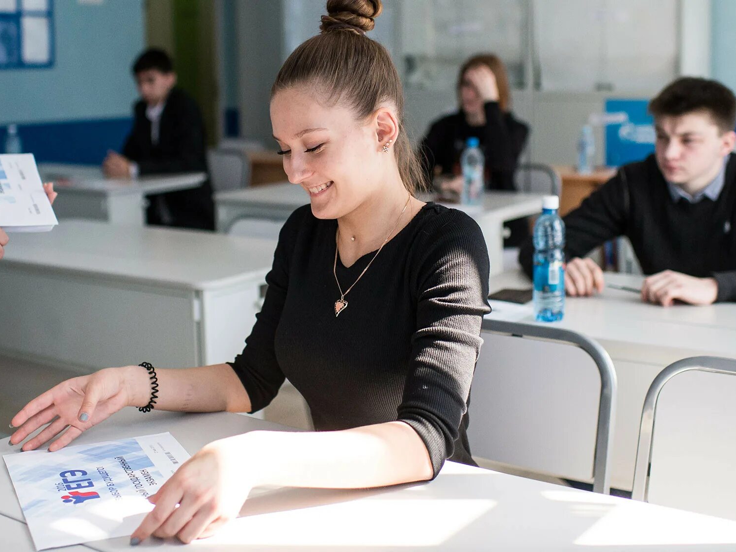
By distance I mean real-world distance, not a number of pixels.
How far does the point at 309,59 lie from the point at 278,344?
1.55ft

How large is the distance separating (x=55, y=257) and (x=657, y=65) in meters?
4.56

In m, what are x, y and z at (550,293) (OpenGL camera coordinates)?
(0.43, -0.04, -2.12)

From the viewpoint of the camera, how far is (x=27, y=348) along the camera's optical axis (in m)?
2.71

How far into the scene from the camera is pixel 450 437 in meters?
1.24

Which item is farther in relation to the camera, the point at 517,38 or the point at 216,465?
the point at 517,38

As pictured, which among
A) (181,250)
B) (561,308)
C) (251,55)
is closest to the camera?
(561,308)

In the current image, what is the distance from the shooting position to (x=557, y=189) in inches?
171

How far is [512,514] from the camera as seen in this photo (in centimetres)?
112

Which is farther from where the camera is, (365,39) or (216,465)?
(365,39)

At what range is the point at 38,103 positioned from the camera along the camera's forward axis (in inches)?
255

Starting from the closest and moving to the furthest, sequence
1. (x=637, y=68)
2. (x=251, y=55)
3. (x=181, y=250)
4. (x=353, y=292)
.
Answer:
(x=353, y=292) < (x=181, y=250) < (x=637, y=68) < (x=251, y=55)

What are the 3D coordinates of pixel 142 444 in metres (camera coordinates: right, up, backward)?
(-0.34, -0.25, -1.36)

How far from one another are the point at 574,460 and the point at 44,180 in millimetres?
4025

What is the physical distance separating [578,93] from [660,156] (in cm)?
387

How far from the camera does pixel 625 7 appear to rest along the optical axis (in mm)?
6011

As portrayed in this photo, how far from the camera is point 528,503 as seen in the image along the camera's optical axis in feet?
3.79

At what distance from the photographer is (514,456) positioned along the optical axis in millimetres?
1722

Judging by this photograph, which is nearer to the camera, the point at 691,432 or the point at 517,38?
the point at 691,432

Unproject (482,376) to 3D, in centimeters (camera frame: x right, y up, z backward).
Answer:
(22, -19, -174)

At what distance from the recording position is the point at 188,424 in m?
1.46

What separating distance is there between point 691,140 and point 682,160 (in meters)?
0.06

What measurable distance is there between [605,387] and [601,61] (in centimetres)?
504
